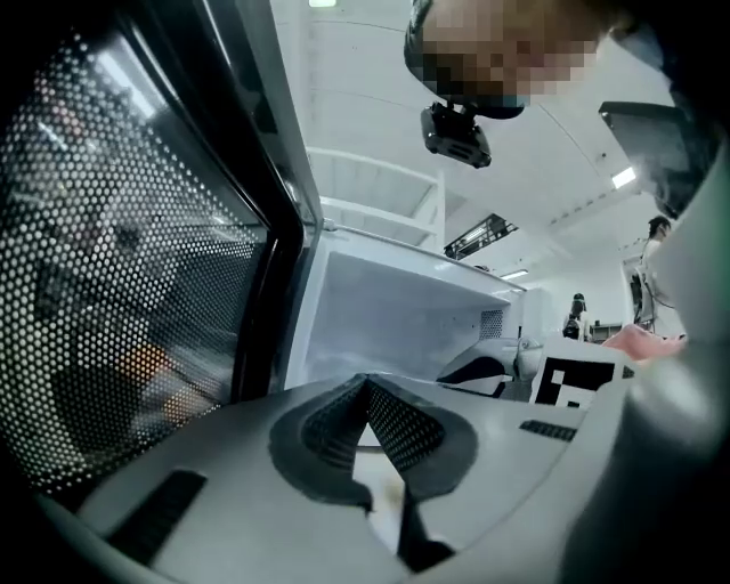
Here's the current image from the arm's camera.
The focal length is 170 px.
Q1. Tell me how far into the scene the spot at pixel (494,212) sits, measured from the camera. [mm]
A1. 1922 millimeters.

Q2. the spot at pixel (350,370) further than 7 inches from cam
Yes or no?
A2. yes

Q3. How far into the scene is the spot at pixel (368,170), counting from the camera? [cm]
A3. 106.9 centimeters or so.

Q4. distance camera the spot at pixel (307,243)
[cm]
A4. About 13.5 centimeters.

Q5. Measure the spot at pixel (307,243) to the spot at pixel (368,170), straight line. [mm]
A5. The distance is about 1246 millimeters.

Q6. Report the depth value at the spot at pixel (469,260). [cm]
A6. That's 412.3 centimeters.

